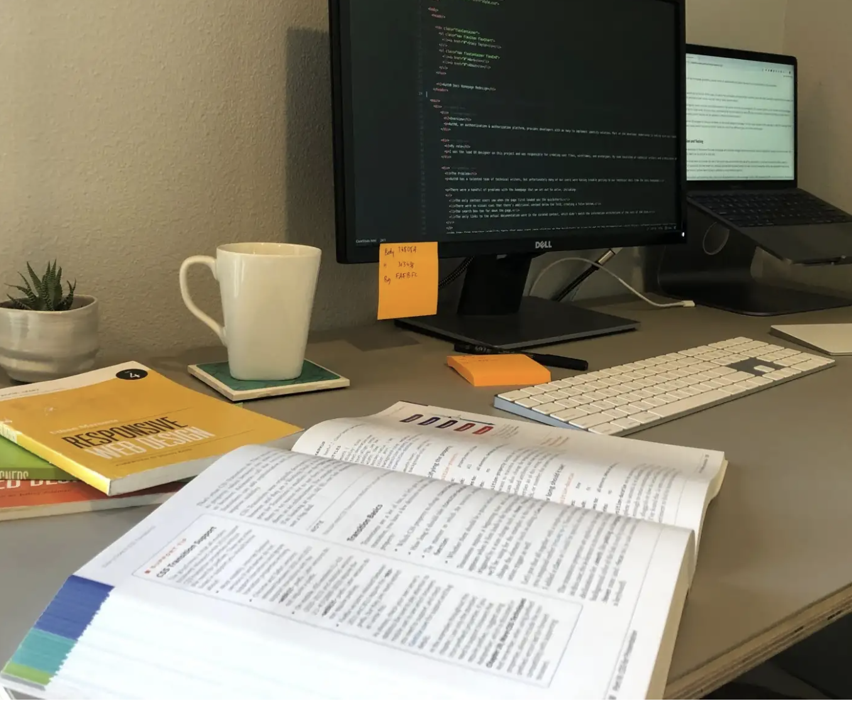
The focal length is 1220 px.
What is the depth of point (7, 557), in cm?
71.3
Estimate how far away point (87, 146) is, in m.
1.016
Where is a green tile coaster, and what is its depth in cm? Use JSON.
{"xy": [267, 387], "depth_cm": 95.8}
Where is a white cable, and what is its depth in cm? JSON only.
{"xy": [617, 277], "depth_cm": 139.0}
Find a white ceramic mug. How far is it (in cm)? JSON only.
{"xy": [261, 305], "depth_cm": 95.6}
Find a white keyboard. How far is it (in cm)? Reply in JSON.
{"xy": [660, 385], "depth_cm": 98.8}
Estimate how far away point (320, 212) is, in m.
1.168
